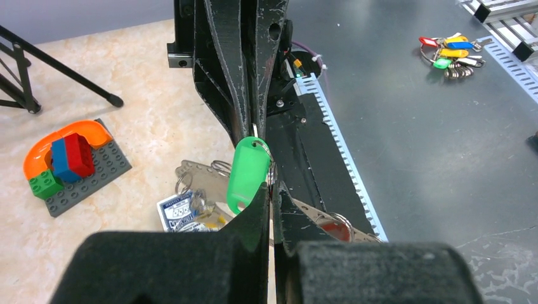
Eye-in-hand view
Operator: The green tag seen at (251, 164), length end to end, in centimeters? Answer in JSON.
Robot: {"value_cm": 4.0}
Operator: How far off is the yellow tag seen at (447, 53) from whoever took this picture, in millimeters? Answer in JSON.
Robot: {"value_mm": 513}
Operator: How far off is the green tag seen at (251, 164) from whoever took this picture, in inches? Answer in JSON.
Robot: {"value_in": 6.2}
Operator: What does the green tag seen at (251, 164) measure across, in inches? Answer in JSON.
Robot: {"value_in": 0.8}
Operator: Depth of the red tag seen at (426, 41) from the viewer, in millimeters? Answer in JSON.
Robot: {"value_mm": 532}
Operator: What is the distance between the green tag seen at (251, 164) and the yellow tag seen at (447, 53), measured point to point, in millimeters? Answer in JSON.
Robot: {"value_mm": 530}
